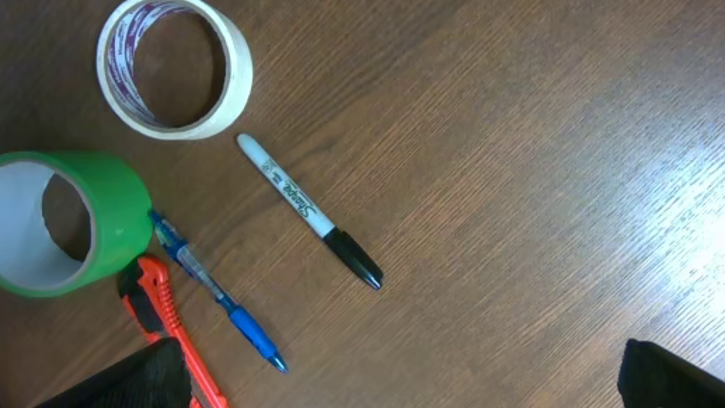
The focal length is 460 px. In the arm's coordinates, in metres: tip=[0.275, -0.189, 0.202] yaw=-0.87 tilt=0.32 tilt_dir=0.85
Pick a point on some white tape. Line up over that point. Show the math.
White tape: at (152, 4)
Where the gripper would land: (425, 213)
Gap right in the image: about -0.172 m
Gap up in the image: about 0.131 m
Image right, in the arm's axes = (cos(yaw), sin(yaw)) = (cos(-0.87), sin(-0.87)) = (0.645, -0.764)
Image up, in the arm's axes = (-sin(yaw), cos(yaw)) = (0.764, 0.645)
Move = gap right * image right + gap up * image up = -0.172 * (0.645, -0.764) + 0.131 * (0.764, 0.645) = (-0.011, 0.216) m
Target = tip + move = (0.275, -0.189) + (-0.011, 0.216) = (0.264, 0.027) m
Distance to move = sqrt((-0.011)^2 + 0.216^2) = 0.216 m
Lined up before the move (within 0.02 m)? 0.216 >= 0.02, so no
